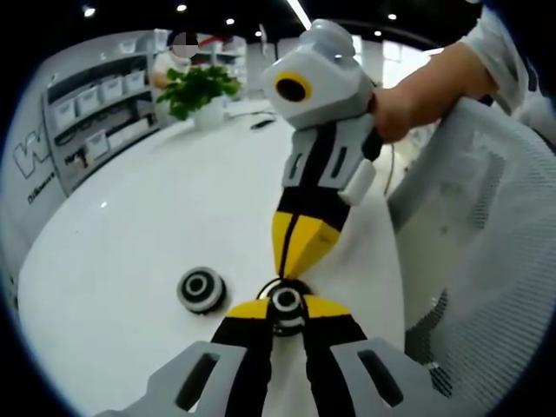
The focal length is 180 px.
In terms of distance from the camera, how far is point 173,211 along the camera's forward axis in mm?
244

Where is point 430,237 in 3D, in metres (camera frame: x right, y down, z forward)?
(1.193, 0.196, 1.140)

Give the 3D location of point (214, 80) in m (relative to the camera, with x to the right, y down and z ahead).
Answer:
(-0.260, -0.500, 0.526)

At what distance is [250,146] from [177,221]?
0.274 meters

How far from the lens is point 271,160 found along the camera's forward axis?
0.348m

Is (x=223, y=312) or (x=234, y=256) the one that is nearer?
(x=223, y=312)

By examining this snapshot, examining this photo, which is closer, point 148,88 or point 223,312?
point 223,312

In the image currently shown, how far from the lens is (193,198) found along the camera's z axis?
0.873 ft

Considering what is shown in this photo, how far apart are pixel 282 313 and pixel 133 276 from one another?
0.180m

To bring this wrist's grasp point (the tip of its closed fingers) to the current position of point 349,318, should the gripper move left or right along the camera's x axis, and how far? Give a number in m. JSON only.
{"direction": "right", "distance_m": 0.028}

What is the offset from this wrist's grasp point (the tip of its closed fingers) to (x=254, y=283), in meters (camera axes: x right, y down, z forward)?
(-0.029, 0.004, 0.039)

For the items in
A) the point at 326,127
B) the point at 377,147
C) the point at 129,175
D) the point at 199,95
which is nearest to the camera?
the point at 377,147

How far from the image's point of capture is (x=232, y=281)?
0.513 feet

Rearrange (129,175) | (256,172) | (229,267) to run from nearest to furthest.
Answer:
1. (229,267)
2. (256,172)
3. (129,175)

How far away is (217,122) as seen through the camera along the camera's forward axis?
68.1 cm

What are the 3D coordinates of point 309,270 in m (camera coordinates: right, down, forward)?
(0.024, 0.052, 0.163)

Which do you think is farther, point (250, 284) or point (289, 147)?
point (289, 147)

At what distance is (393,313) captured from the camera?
119 millimetres

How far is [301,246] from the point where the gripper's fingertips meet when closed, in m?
0.038

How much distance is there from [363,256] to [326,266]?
0.133 ft

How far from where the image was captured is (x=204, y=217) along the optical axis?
229mm

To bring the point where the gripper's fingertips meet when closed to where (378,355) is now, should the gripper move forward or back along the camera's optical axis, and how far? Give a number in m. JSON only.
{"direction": "back", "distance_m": 0.071}

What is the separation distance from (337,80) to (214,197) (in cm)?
22.9

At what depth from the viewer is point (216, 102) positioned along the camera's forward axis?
632 millimetres

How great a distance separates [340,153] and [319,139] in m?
0.036

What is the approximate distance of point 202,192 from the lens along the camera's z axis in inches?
10.92

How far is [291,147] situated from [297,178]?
0.283 metres
